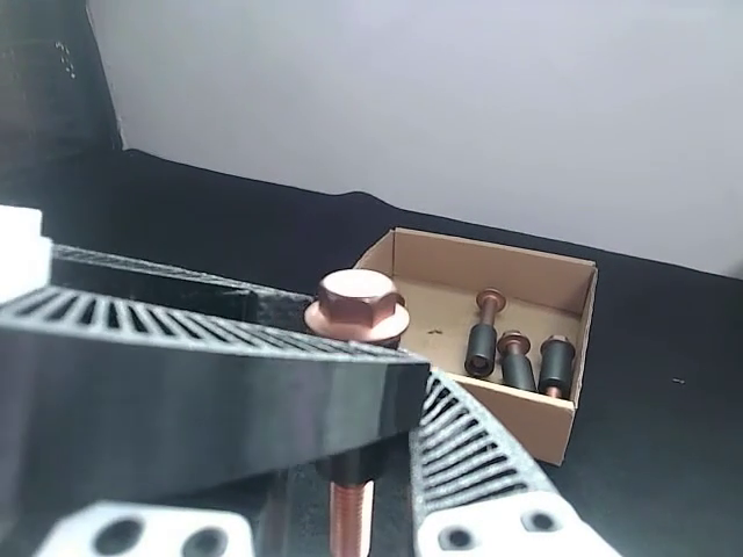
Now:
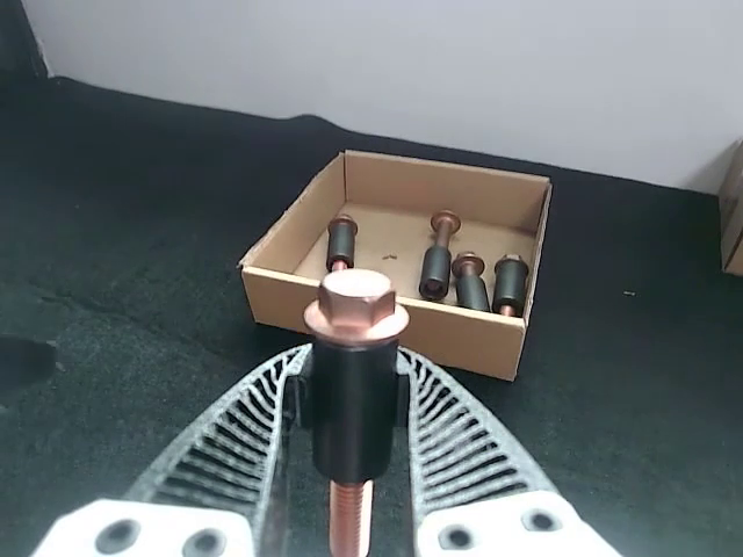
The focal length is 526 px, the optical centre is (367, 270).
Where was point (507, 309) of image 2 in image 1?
[554, 390]
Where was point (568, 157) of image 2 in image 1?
[614, 242]
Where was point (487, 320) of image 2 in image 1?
[532, 400]
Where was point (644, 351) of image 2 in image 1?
[697, 443]
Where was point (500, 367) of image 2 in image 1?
[547, 450]
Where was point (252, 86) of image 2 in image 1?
[309, 164]
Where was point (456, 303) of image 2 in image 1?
[502, 381]
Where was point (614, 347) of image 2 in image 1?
[666, 438]
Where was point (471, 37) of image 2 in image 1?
[519, 127]
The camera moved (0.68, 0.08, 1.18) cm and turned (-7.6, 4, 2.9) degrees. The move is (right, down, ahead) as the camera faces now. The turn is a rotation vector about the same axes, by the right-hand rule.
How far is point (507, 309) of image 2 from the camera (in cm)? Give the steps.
Match in image 1: (554, 390)
Lens distortion: small
With the camera's turn undone = (554, 390) rotated by (7.6, -4, -2.9) degrees = (514, 308)
Parallax in x = 514 − 507 = 7 px, too small to triangulate
Estimated depth ≈ 29.7 cm
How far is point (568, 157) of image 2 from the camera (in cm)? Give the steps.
Match in image 1: (614, 242)
Lens distortion: small
With the camera's turn undone = (614, 242) rotated by (7.6, -4, -2.9) degrees = (571, 162)
Parallax in y = 162 − 157 = 5 px, too small to triangulate
Estimated depth ≈ 45.8 cm
